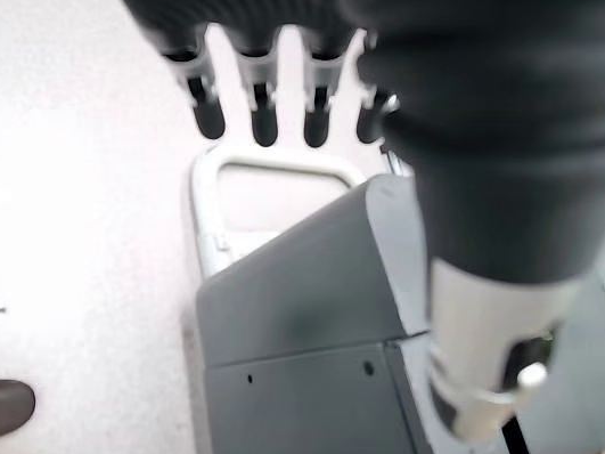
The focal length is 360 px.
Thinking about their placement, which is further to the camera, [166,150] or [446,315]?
[166,150]

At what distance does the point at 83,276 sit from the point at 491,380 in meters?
0.546

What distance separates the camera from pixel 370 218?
0.266 metres

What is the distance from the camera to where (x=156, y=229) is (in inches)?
23.47

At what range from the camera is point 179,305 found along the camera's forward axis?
1.837 ft

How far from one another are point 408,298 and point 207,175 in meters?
0.516

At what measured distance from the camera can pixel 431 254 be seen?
0.258 ft

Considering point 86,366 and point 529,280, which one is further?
point 86,366

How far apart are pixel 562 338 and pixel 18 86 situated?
0.827m

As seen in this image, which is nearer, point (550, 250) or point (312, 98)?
point (550, 250)

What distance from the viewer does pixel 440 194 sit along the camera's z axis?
6.8 cm

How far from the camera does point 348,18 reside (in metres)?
0.072

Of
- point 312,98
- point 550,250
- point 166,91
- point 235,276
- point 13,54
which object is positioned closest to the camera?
point 550,250

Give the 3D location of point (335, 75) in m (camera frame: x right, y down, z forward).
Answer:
(0.013, -0.057, 0.141)

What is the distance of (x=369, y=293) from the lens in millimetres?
256

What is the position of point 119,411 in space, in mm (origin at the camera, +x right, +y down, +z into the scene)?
(-238, 239, 450)

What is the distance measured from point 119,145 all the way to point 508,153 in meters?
0.676

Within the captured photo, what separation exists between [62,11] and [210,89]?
73.6 cm

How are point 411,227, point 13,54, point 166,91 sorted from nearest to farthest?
point 411,227 < point 13,54 < point 166,91

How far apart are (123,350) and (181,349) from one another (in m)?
0.079

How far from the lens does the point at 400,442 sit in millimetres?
221

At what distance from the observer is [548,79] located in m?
0.051

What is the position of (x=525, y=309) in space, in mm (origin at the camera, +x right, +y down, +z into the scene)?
(46, 17, 72)
